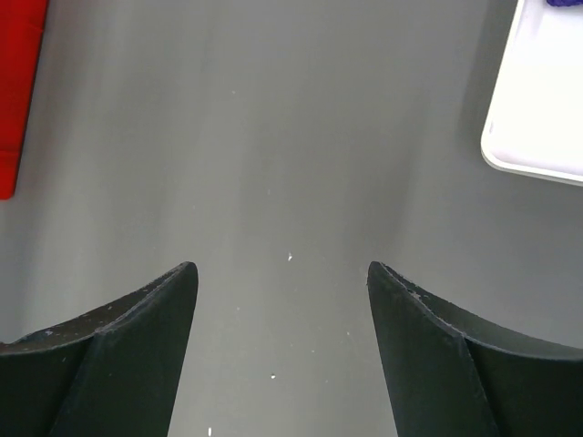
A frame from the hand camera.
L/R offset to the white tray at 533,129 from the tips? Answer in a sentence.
The left/right displacement of the white tray at 533,129 relative to the tool tip is 0.153 metres right.

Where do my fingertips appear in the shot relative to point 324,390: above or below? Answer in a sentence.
In the shot, the fingertips are above point 324,390.

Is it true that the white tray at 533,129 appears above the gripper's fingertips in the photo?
Yes.

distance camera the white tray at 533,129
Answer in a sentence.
Measured from the camera, the white tray at 533,129 is 0.217 metres away.

